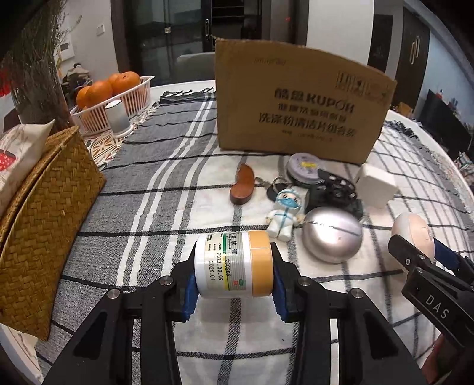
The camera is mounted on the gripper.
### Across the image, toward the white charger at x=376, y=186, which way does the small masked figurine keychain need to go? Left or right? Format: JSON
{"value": "right"}

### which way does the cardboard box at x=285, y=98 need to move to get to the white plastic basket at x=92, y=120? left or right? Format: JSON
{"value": "left"}

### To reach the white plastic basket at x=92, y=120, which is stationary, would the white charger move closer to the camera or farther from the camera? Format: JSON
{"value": "farther"}

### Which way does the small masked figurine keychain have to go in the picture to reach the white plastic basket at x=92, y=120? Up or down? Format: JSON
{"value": "up"}

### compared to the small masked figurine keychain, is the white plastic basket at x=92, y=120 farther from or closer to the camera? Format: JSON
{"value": "farther"}

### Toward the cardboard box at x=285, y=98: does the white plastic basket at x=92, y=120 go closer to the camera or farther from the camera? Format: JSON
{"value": "closer"}

